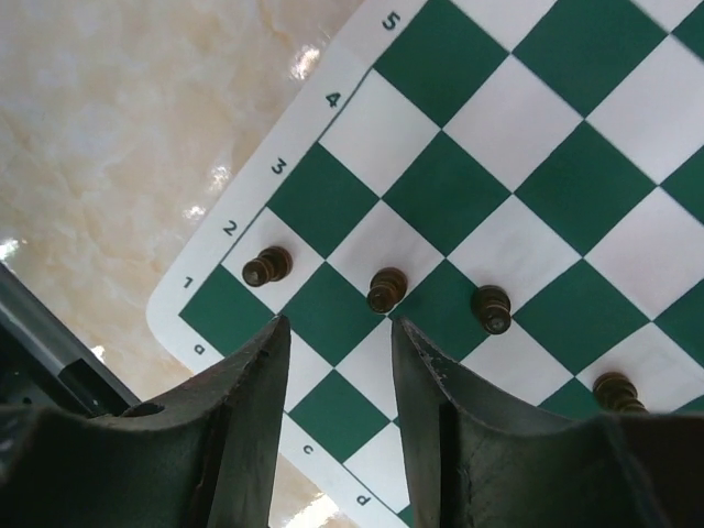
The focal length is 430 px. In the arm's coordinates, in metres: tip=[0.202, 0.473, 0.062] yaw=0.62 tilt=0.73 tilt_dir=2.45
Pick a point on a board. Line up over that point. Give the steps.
Board: pixel (468, 143)
Where the gripper would land: (365, 296)
Error right in the picture ≈ 0.041 m
Error up in the picture ≈ 0.066 m
Picture right, in the arm's axes = (cos(yaw), sin(yaw)) = (cos(0.62), sin(0.62)) = (0.814, 0.581)
Picture up, in the arm's axes = (-sin(yaw), cos(yaw)) = (-0.581, 0.814)
Move = error right * picture right + error up * picture up = 0.041 * (0.814, 0.581) + 0.066 * (-0.581, 0.814) = (-0.005, 0.078) m
New position = tip + move = (0.202, 0.473) + (-0.005, 0.078) = (0.197, 0.551) m
Length of the move = sqrt((-0.005)^2 + 0.078^2) = 0.078 m
Lined up to begin with (within 0.02 m)? 0.078 >= 0.02, so no
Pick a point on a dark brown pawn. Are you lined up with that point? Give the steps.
Dark brown pawn: pixel (272, 264)
Where the gripper would land: (365, 296)
Error right in the picture ≈ -0.039 m
Error up in the picture ≈ 0.014 m
Picture right, in the arm's axes = (cos(yaw), sin(yaw)) = (cos(0.62), sin(0.62)) = (0.814, 0.581)
Picture up, in the arm's axes = (-sin(yaw), cos(yaw)) = (-0.581, 0.814)
Move = error right * picture right + error up * picture up = -0.039 * (0.814, 0.581) + 0.014 * (-0.581, 0.814) = (-0.040, -0.011) m
New position = tip + move = (0.202, 0.473) + (-0.040, -0.011) = (0.162, 0.462) m
Length of the move = sqrt((-0.040)^2 + (-0.011)^2) = 0.041 m
Lined up (within 0.02 m)? 0.041 >= 0.02, so no
